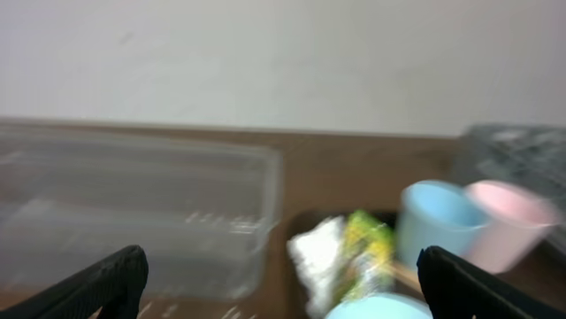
> Which object lies further away from the lens, point <39, 276> or point <365, 66>? Answer in a sentence.
In this photo, of point <39, 276> and point <365, 66>, the more distant one is point <365, 66>.
> Is point <513, 190> nearer than 670 mm to the camera or not?
yes
> does point <98, 44> sit further than 390 mm away from the lens
yes
> Estimate the distance from the camera to point <44, 113>. Tell me briefly.
Point <44, 113> appears at a camera distance of 556 mm.
> How much distance separates the camera from point <225, 170>? Tell me briefly.
From the lens, point <225, 170> is about 332 mm away.
> What's the depth to point <60, 165>? Tell me briefly.
The depth of point <60, 165> is 333 mm.
